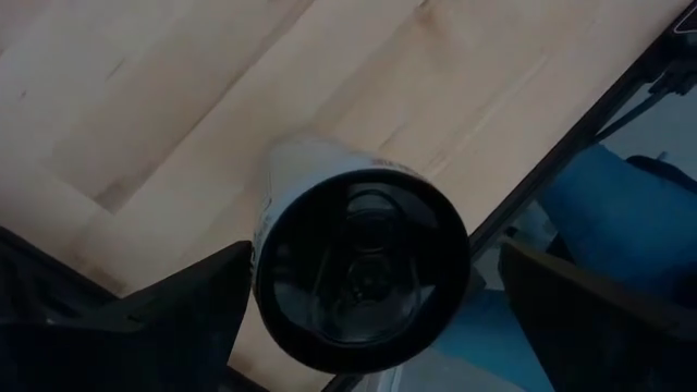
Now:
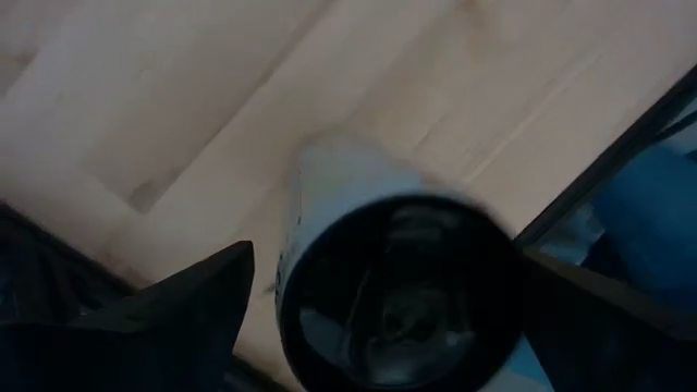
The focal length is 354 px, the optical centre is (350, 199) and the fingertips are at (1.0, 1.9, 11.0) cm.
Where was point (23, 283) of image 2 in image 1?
out of view
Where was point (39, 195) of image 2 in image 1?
out of view
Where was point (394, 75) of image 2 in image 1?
[360, 79]
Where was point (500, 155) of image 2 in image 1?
[456, 156]
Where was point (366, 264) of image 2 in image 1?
[329, 235]
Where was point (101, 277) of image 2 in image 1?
[68, 278]
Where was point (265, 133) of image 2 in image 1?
[235, 135]
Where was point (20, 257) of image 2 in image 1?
out of view
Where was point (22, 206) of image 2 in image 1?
out of view
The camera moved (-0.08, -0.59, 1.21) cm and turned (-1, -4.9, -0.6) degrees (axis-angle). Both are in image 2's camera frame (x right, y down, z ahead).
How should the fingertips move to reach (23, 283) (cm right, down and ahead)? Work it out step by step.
Same point in image 1: out of view, so can't triangulate
Depth ≈ 17.3 cm
Right of the camera ≈ -16.2 cm
Down from the camera ≈ 4.2 cm
Offset = (right, down, depth) - fingertips = (-16.2, 4.2, 17.3) - (1.0, 1.9, 11.0) = (-17.2, 2.3, 6.3) cm
Between the fingers? no
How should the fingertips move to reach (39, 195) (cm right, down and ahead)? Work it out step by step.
Same point in image 1: out of view, so can't triangulate
Depth ≈ 20.4 cm
Right of the camera ≈ -18.2 cm
Down from the camera ≈ -0.2 cm
Offset = (right, down, depth) - fingertips = (-18.2, -0.2, 20.4) - (1.0, 1.9, 11.0) = (-19.2, -2.1, 9.4) cm
Between the fingers? no
